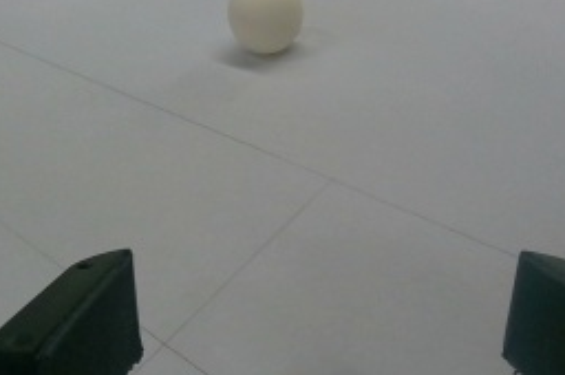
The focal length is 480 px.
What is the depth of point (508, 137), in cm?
20.5
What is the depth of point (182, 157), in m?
0.208
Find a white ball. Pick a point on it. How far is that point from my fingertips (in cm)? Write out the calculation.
Where the fingertips would meet: at (315, 281), depth ≈ 11.2 cm
White ball: at (279, 14), depth ≈ 24.1 cm
Forward = object depth − fingertip depth = 24.1 − 11.2 = 12.9 cm
Right of the fingertips ≈ -0.8 cm
Down from the fingertips ≈ -12.7 cm
Total distance = √(forward² + right² + down²) = √(12.9² + (-0.8)² + (-12.7)²) = 18.1 cm
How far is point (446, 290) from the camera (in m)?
0.154
